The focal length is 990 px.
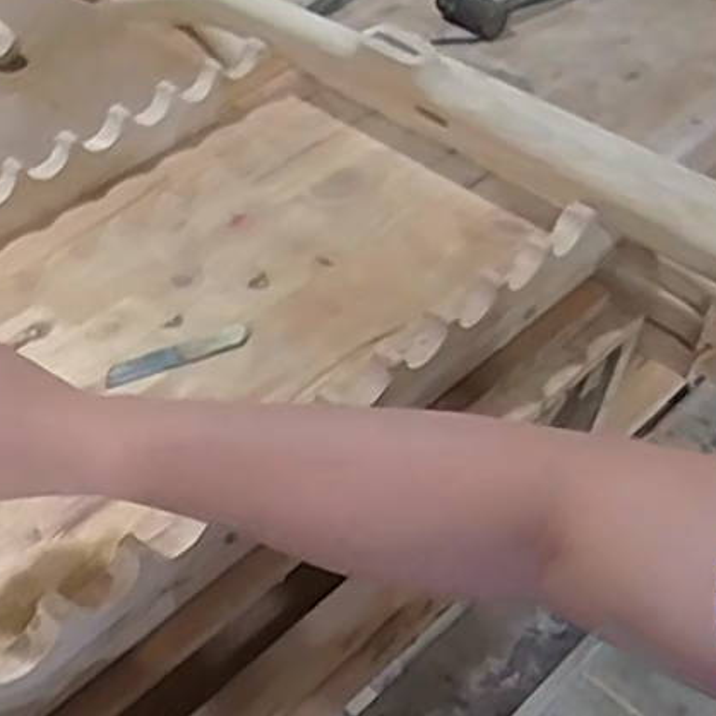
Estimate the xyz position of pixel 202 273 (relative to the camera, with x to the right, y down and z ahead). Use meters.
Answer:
(-0.113, -0.061, 0.714)

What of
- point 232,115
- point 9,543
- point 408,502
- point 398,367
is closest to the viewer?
point 408,502

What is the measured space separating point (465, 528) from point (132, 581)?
0.19 metres

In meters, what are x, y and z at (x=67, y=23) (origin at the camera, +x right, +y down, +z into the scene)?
(-0.299, -0.343, 1.001)

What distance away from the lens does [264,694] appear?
62.0 centimetres

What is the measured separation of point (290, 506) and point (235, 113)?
541 millimetres

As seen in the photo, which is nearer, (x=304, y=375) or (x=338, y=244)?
(x=304, y=375)

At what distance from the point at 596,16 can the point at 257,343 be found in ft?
3.00

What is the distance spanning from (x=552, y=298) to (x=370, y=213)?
0.15 meters

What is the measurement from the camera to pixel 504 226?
77.3 cm

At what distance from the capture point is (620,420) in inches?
35.89

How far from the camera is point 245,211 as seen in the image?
76.2 centimetres

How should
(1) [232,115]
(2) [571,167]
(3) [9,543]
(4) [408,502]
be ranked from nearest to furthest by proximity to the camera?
(4) [408,502] → (3) [9,543] → (2) [571,167] → (1) [232,115]

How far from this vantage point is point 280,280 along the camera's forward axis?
28.15 inches

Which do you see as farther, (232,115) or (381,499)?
(232,115)

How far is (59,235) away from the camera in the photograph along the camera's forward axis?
0.74 m

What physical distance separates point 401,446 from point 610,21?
111.8 centimetres

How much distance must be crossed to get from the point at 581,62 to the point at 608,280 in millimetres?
585

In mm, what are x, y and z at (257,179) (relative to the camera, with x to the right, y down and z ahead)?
(-82, -144, 799)

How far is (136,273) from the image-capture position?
71.6cm

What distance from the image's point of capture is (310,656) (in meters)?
0.64

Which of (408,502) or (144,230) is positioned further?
(144,230)

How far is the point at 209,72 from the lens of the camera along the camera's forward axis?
2.722 feet
